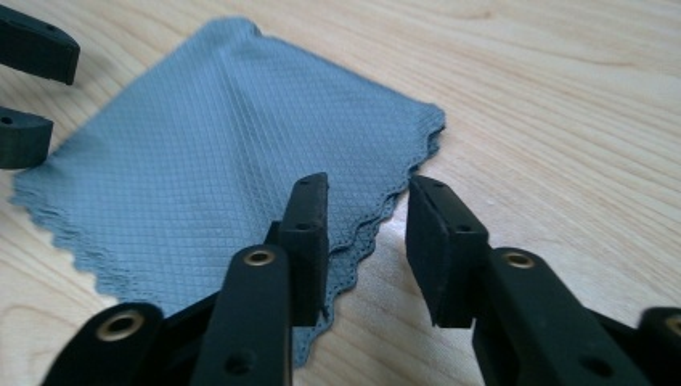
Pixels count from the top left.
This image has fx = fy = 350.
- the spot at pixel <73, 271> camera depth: 0.121 m.
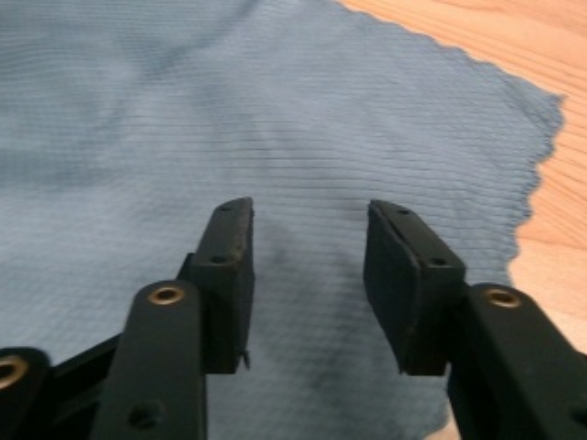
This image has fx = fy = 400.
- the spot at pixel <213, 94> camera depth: 0.145 m.
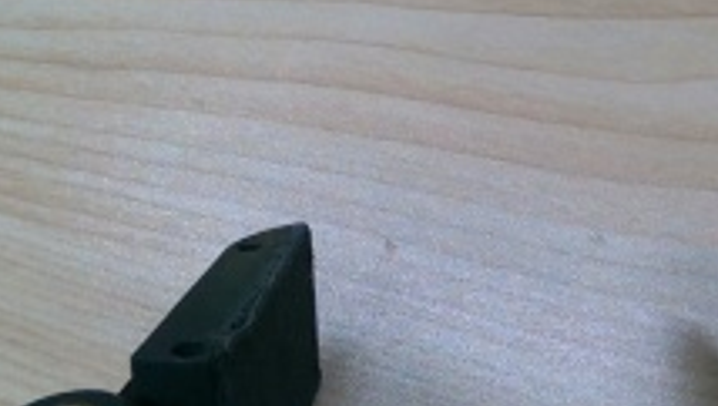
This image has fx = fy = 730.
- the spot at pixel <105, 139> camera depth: 0.136 m.
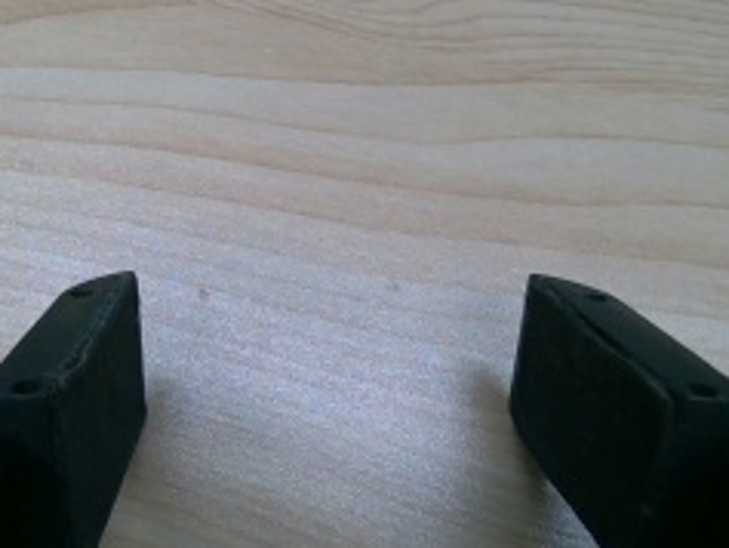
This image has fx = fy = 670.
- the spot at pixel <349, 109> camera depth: 0.140 m.
